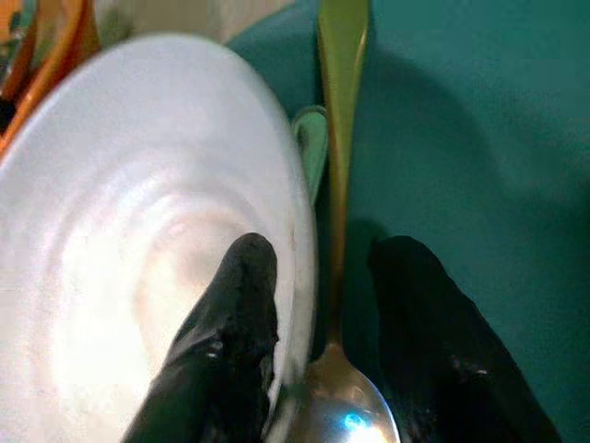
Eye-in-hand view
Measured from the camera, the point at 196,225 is 146 mm away.
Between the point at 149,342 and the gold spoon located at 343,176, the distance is 102 mm.
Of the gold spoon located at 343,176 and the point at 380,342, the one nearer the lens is the point at 380,342.
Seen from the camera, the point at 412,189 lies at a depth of 113 mm.
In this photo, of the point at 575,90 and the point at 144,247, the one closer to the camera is the point at 575,90.
